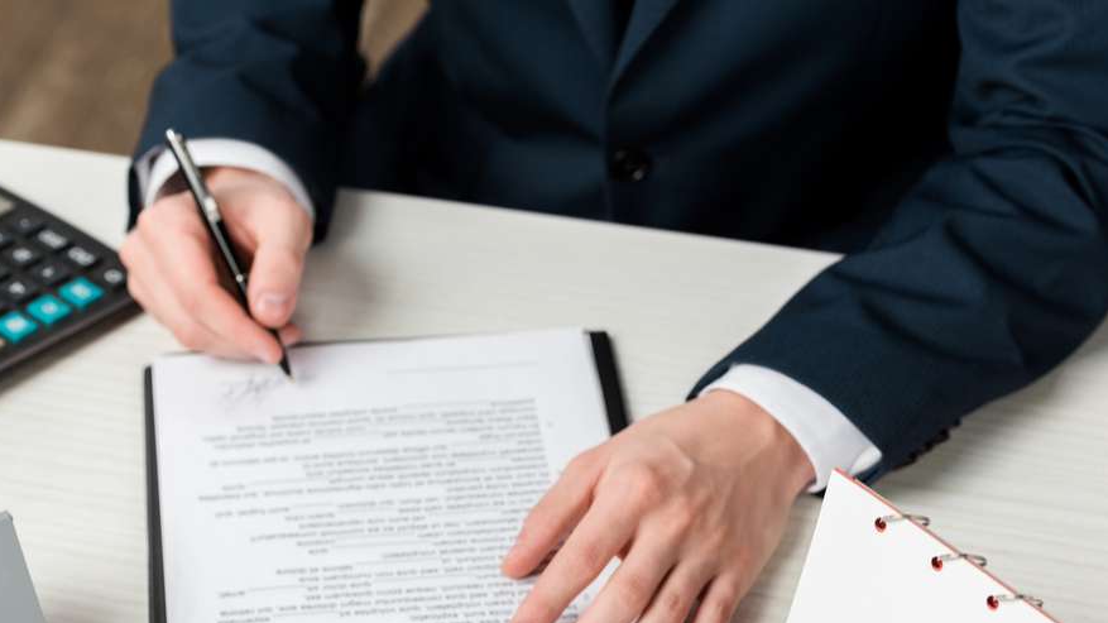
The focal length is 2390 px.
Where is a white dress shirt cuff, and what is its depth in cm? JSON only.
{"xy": [225, 157], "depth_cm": 124.4}
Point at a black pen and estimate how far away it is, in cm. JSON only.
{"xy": [219, 234], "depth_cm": 116.9}
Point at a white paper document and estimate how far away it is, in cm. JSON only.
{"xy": [370, 557], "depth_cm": 105.6}
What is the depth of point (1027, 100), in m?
1.21
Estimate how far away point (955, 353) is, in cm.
113.1
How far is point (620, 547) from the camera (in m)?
1.05
